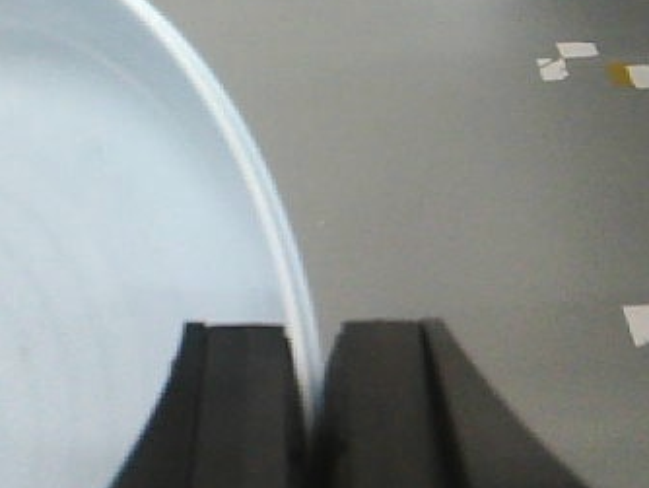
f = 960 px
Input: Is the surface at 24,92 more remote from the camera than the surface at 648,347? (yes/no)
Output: no
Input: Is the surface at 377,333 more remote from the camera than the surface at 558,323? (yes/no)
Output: no
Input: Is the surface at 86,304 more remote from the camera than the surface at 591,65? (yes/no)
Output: no
